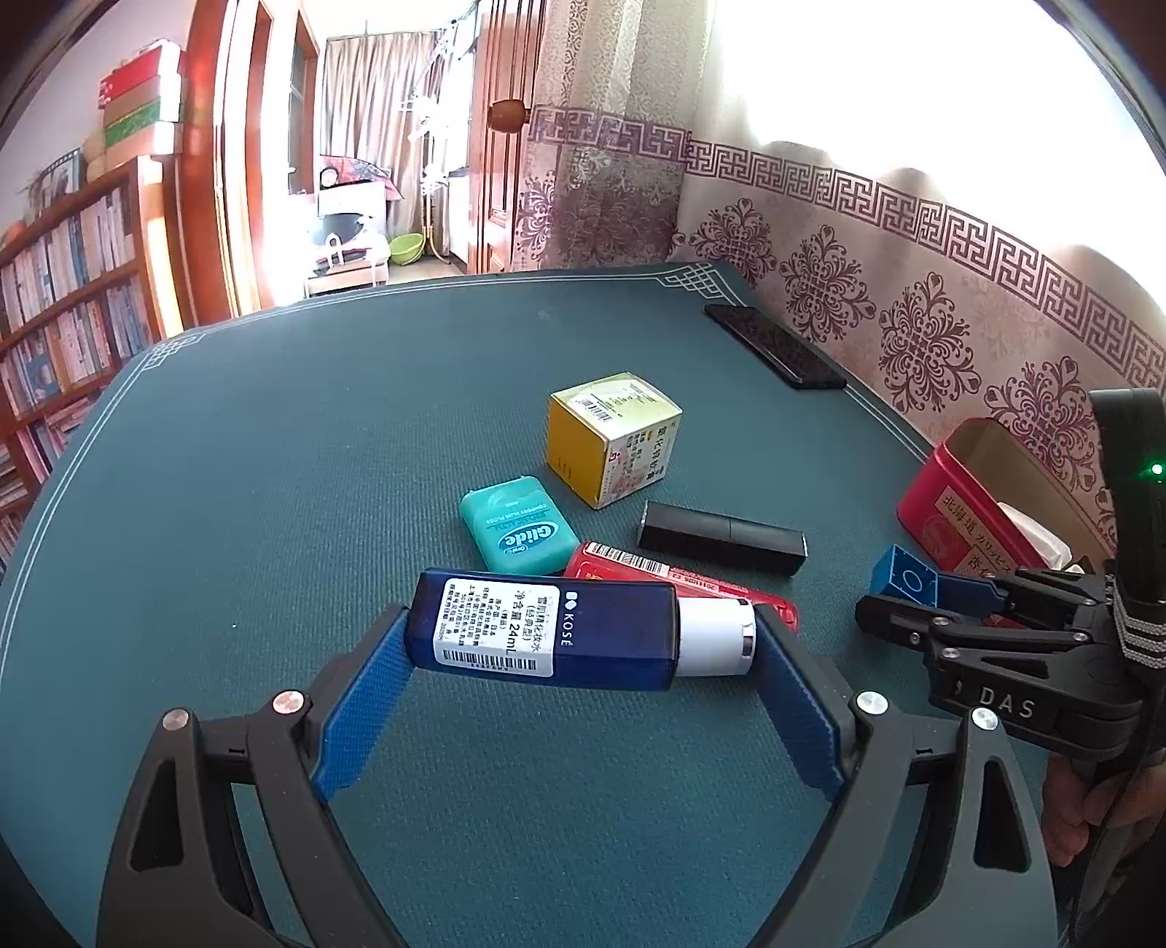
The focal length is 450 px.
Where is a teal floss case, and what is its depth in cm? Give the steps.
Location: (519, 531)
Edges: (478, 549), (558, 510)
Size in the image = sqrt((558 - 478)**2 + (549 - 510)**2) = 89 px
True size ~ 3.9 cm
Distance = focal length * true size / size in the image = 450 * 3.9 / 89 = 19.7 cm
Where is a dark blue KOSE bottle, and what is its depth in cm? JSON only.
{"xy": [544, 630], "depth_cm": 10.1}
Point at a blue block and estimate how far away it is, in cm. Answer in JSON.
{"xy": [904, 577], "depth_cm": 17.1}
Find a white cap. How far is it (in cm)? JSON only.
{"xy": [718, 633], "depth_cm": 9.9}
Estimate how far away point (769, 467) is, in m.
0.27
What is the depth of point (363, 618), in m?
0.16
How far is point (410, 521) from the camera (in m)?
0.20
